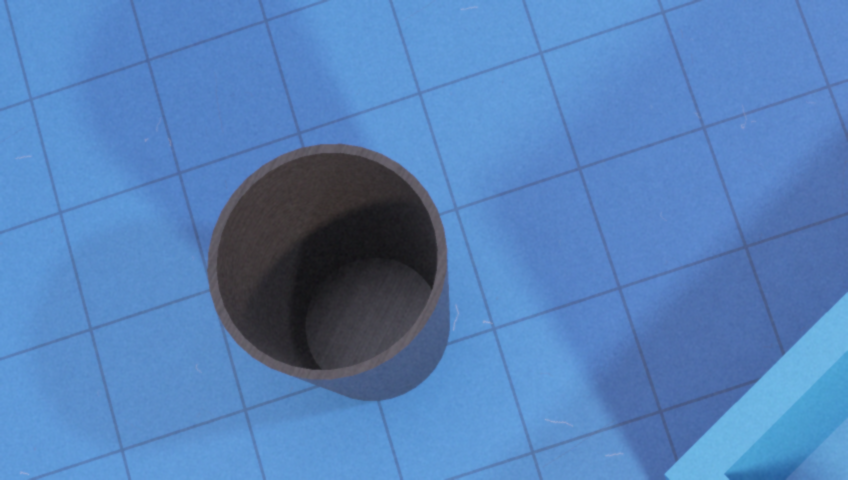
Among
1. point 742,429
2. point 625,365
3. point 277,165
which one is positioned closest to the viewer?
point 742,429

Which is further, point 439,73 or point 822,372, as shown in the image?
point 439,73

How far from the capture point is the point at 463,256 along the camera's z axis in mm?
820

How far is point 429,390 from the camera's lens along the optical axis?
809 mm

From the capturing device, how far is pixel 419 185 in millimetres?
734

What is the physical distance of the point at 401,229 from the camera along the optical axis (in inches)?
30.89

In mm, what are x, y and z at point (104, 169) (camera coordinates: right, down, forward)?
(-115, -25, 848)

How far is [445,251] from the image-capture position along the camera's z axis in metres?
0.727

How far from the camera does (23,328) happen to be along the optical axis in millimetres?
836

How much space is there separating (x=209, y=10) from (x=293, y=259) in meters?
0.117

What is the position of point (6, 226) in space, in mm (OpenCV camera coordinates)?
(-151, -5, 848)

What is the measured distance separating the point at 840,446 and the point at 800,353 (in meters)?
0.118

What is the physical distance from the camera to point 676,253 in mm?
809

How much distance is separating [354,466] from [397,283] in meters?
0.065

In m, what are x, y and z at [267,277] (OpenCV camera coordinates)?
(-0.052, 0.012, 0.780)

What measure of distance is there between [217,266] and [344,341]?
90 mm

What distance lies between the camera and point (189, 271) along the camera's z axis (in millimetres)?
833

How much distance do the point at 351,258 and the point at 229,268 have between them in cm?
8.0

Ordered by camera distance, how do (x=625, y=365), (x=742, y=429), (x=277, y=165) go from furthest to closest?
1. (x=625, y=365)
2. (x=277, y=165)
3. (x=742, y=429)

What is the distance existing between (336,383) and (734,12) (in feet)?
0.680

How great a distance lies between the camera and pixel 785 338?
2.611ft

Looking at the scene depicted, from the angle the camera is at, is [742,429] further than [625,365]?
No
